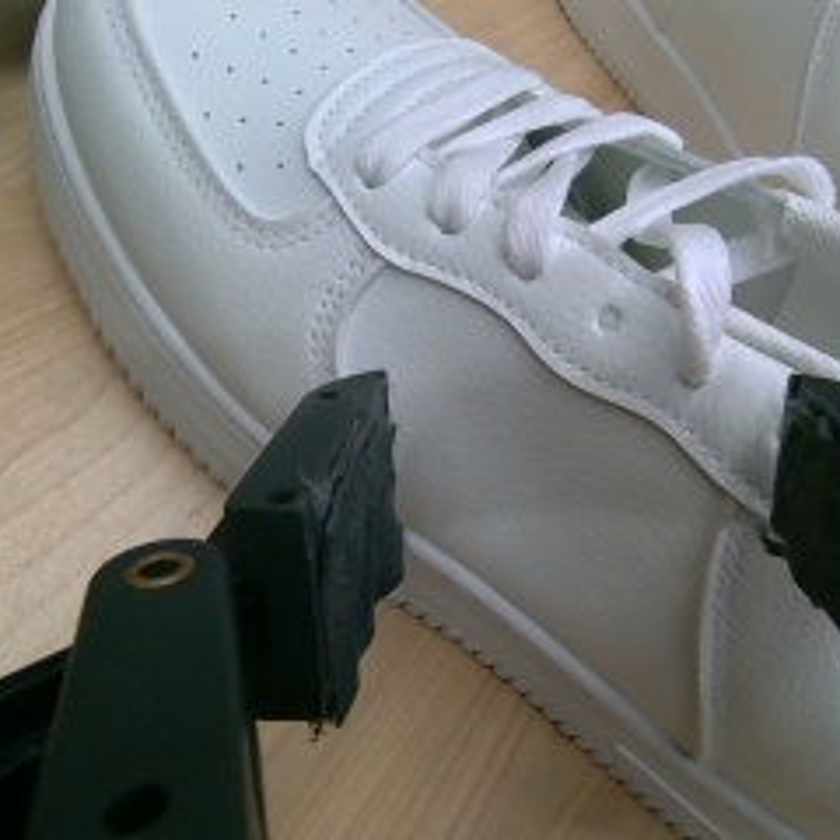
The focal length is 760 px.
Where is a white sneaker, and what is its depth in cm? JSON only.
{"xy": [316, 222], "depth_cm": 13.4}
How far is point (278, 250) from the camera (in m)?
0.136
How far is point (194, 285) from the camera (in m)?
0.140
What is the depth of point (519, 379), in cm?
12.7
